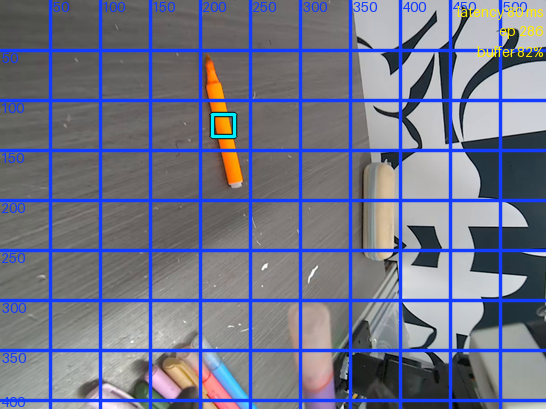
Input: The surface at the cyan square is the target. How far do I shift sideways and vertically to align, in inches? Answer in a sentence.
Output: Before approaching the surface at the cyan square, the arm must first move 2 in to the left and 1 in up.
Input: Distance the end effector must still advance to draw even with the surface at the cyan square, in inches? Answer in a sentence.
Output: The remaining forward travel before the fingers are even with the surface at the cyan square is 10 in.
